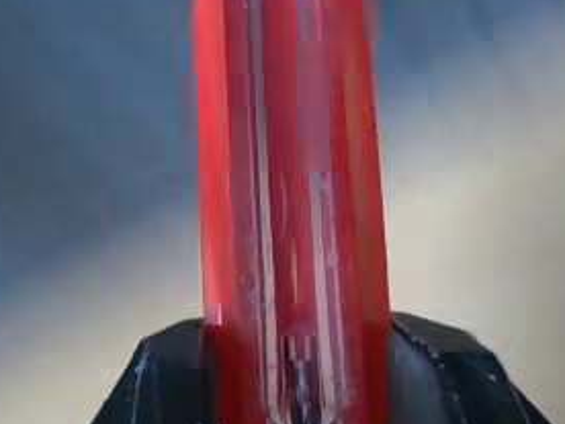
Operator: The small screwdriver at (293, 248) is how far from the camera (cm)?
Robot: 9.6 centimetres
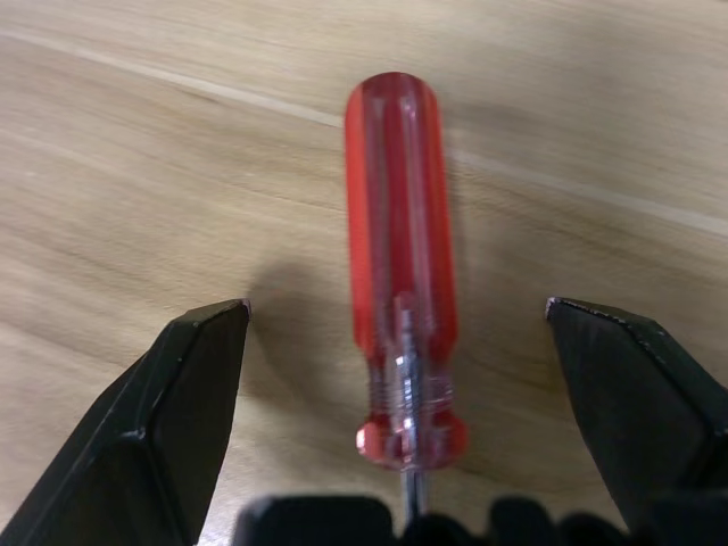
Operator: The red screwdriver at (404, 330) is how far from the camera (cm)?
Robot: 8.9 centimetres
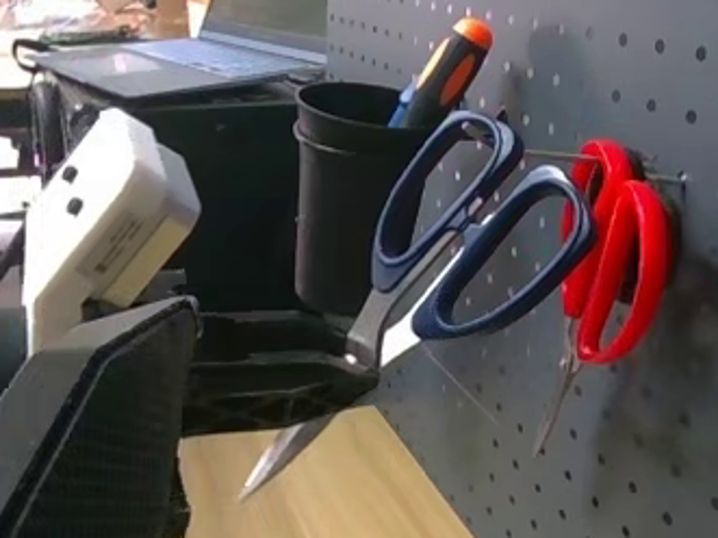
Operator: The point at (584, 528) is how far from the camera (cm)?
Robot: 41.0 centimetres
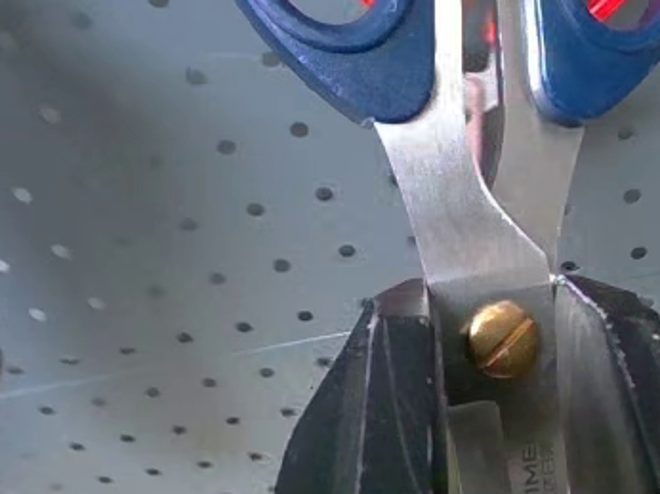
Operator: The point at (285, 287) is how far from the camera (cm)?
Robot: 27.7 centimetres
